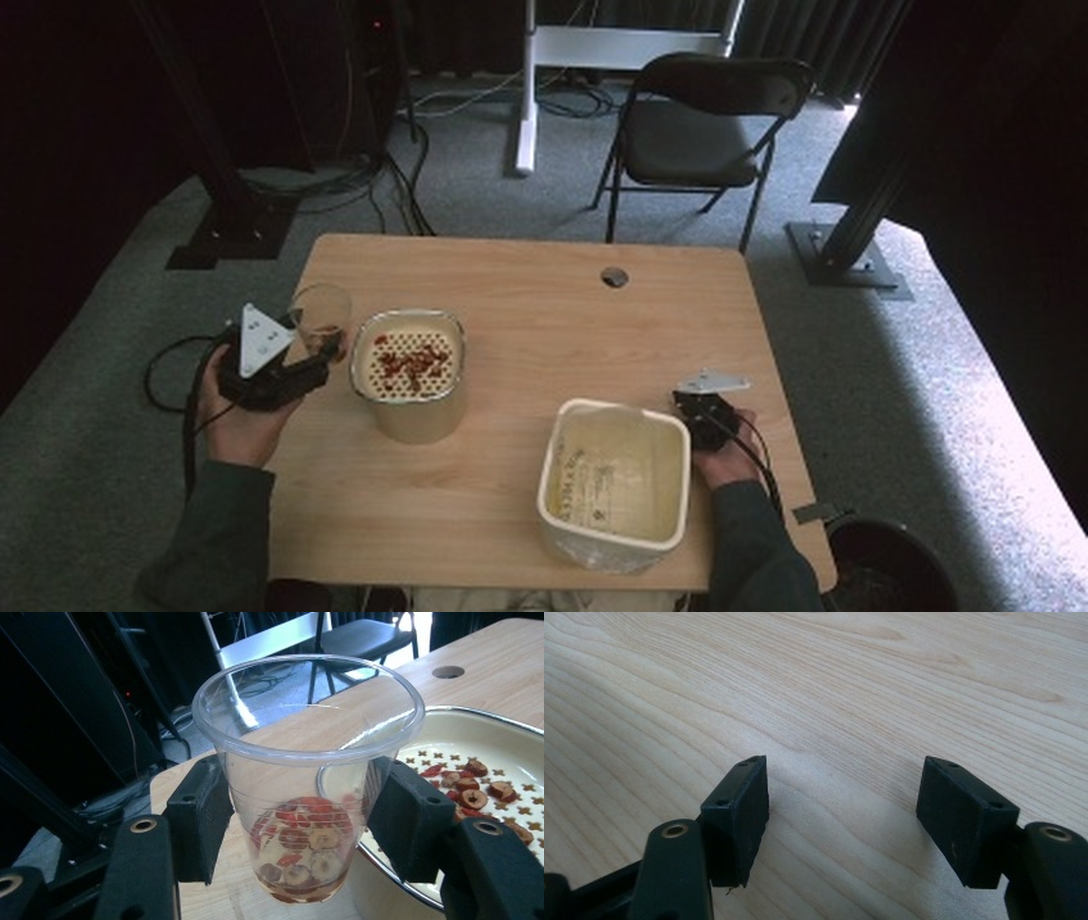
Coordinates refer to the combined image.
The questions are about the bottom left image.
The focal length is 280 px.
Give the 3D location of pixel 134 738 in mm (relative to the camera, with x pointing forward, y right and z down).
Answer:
(1264, -629, -128)

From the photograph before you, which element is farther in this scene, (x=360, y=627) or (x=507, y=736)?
(x=360, y=627)

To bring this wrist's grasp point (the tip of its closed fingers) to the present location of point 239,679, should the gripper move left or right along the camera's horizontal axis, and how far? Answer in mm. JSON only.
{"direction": "left", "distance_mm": 21}

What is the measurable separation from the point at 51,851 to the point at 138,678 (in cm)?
85.7

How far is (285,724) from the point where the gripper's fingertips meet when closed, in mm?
32

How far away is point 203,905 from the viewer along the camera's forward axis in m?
0.288

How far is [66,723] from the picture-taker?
3.754ft

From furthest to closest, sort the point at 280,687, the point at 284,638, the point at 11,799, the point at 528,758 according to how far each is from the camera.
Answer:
the point at 284,638 > the point at 11,799 > the point at 528,758 > the point at 280,687

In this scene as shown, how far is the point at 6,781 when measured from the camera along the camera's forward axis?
3.041 feet

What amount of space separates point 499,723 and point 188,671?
202.5 centimetres

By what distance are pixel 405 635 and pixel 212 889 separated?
1.162 meters

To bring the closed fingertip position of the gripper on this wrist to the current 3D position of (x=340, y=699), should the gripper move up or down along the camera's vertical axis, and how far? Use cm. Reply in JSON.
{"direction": "up", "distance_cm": 3.5}

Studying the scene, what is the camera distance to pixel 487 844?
0.204 feet

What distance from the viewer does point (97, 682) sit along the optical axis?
3.589ft

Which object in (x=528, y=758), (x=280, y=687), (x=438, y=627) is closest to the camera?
(x=280, y=687)

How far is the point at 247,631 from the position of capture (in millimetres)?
1902

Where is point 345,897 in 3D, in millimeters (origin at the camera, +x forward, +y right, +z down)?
(257, 68, 122)

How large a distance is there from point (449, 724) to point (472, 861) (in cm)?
18.9

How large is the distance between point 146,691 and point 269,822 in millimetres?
1396

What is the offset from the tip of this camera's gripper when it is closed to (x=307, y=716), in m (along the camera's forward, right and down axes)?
(0.016, 0.007, -0.031)

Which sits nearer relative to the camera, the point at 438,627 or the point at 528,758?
the point at 528,758

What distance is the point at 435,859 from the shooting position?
0.254 ft

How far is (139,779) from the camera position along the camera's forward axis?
1393mm

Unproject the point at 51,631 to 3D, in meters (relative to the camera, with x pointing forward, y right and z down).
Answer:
(0.968, -0.776, -0.472)

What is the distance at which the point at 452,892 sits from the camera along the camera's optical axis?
68 millimetres

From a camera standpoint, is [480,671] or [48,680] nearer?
[480,671]

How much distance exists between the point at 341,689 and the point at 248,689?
0.124 ft
